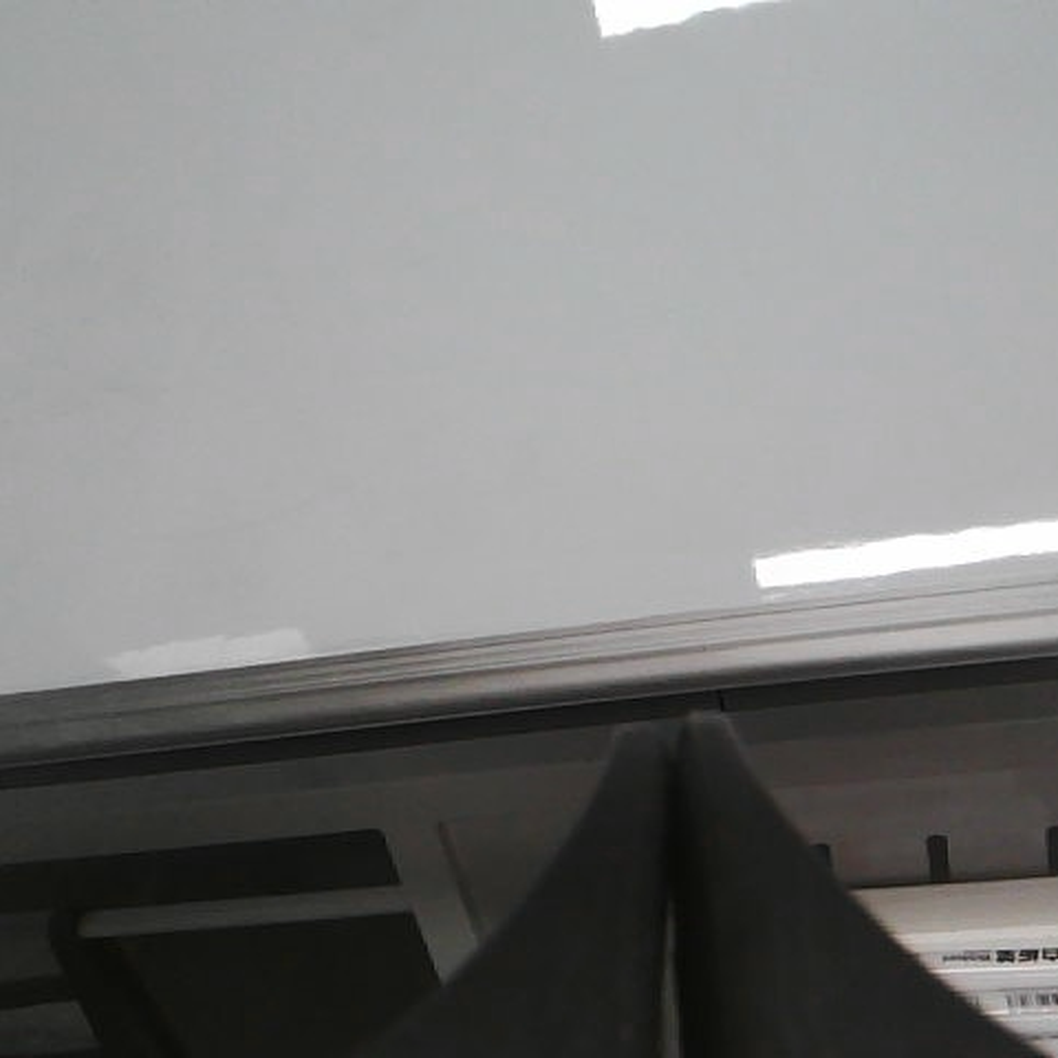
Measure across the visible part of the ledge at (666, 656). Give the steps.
Real span: about 1.9 cm
Edge pixels: (662, 617), (670, 687)
Apparent span = sqrt((670 - 662)^2 + (687 - 617)^2) = 70 px
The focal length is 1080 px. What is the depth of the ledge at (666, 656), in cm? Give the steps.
Depth = focal length * real span / apparent span = 1080 * 1.9 / 70 = 29.3 cm
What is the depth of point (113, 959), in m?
0.426
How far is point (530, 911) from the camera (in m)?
0.078
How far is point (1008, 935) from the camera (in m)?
0.368
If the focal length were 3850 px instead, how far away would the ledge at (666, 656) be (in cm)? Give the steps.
Depth = focal length * real span / apparent span = 3850 * 1.9 / 70 = 104.5 cm
